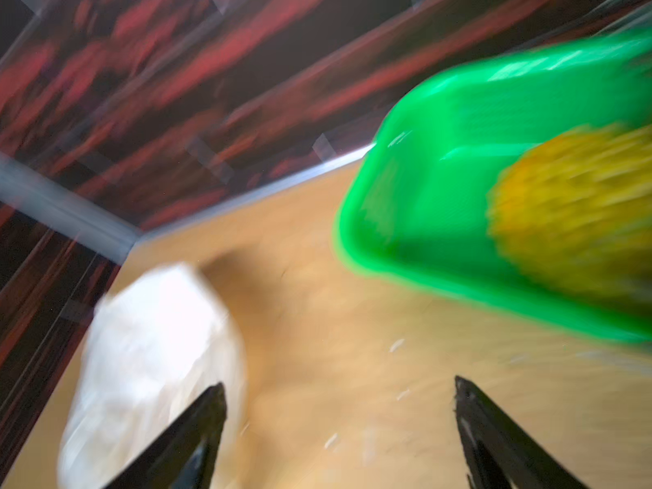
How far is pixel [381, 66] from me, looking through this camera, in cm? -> around 40.8cm
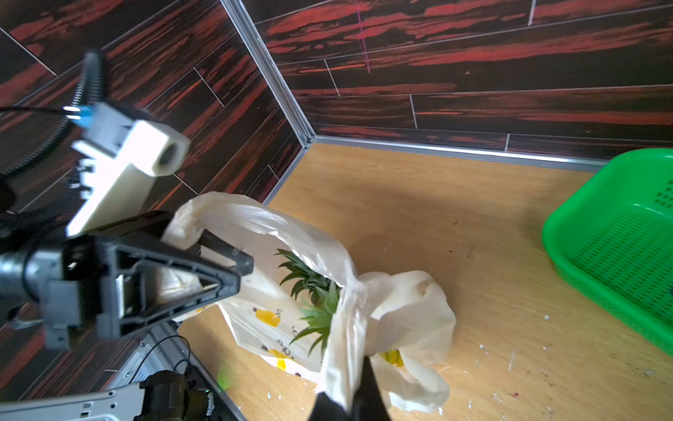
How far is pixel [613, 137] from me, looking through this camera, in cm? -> around 45.5cm
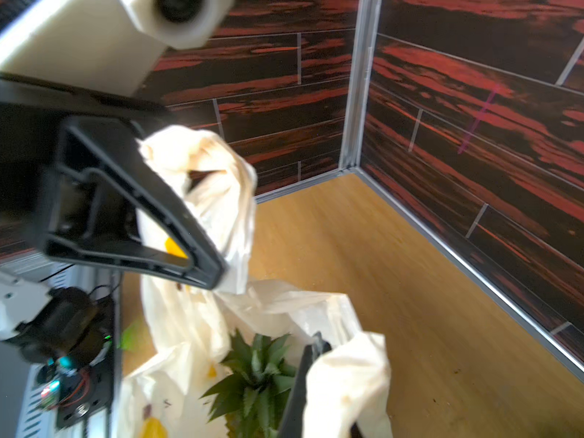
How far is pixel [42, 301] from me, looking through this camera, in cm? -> around 37.0cm
